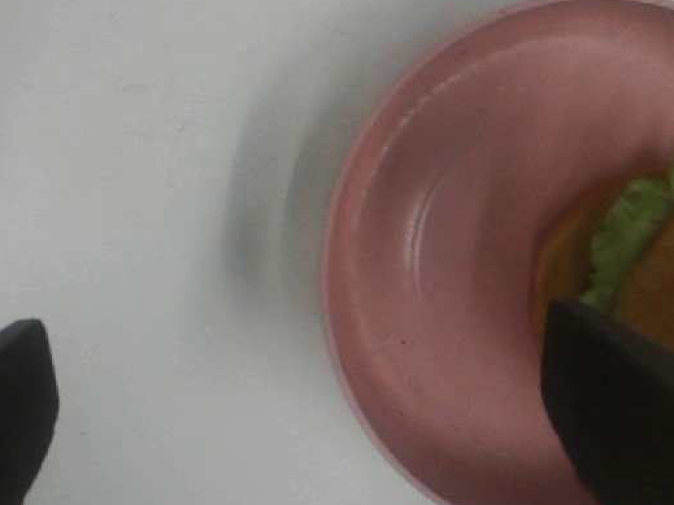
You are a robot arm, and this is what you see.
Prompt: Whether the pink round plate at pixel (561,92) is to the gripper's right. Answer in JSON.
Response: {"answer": true}

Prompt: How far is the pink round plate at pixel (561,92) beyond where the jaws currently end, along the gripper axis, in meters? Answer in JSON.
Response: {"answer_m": 0.14}

